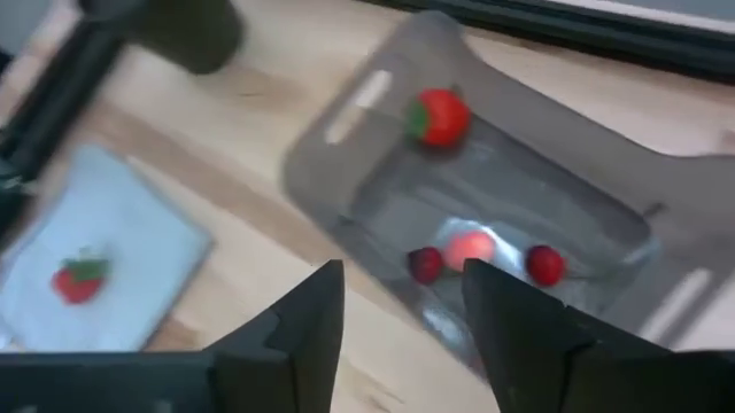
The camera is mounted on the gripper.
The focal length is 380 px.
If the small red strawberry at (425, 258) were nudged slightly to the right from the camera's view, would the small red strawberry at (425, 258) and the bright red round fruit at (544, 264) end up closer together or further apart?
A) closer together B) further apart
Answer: A)
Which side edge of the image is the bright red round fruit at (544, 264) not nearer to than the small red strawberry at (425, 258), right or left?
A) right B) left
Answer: B)
